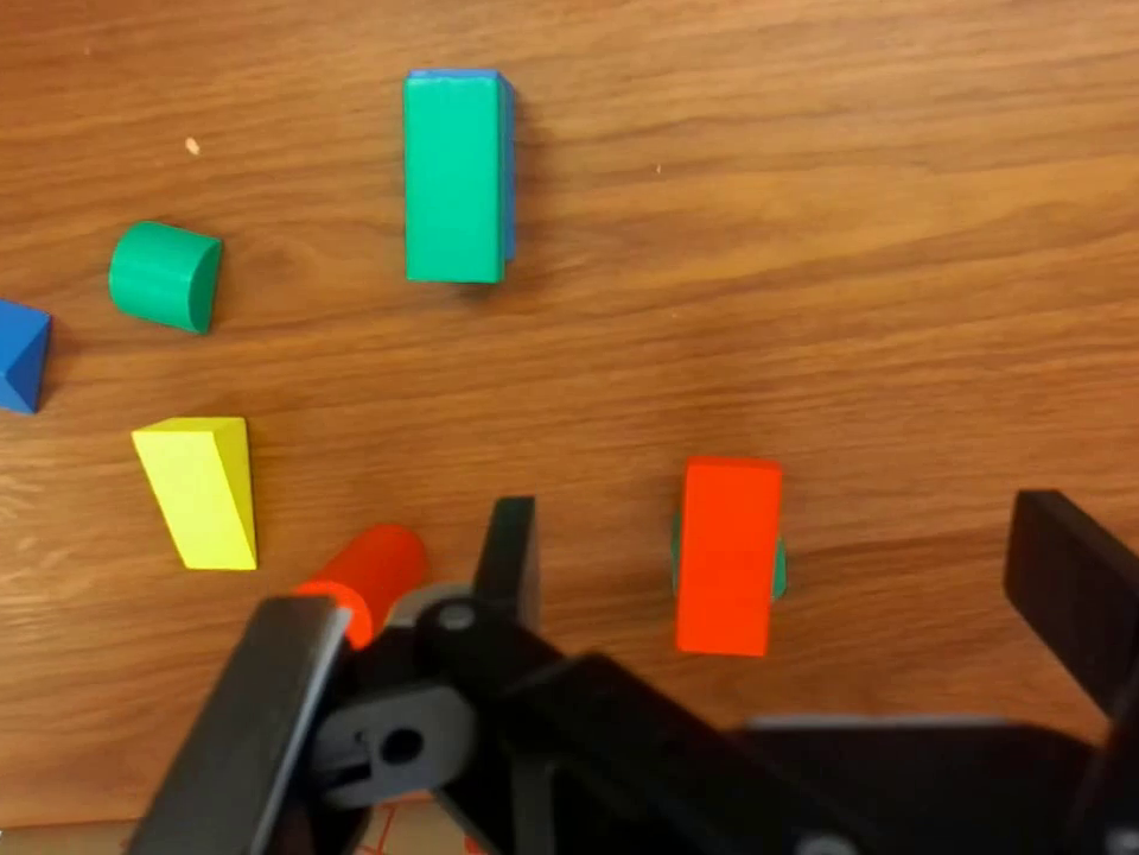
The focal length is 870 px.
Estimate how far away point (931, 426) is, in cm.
31.2
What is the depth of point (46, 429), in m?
0.337
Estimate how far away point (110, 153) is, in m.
0.315
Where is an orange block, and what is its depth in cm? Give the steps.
Pixel: (732, 485)
Opposite edges: (722, 654), (734, 458)
Apparent size = sqrt((734 - 722)^2 + (654 - 458)^2) = 196 px
True size: about 6.2 cm
Distance from the camera = focal length * true size / apparent size = 870 * 6.2 / 196 = 27.5 cm
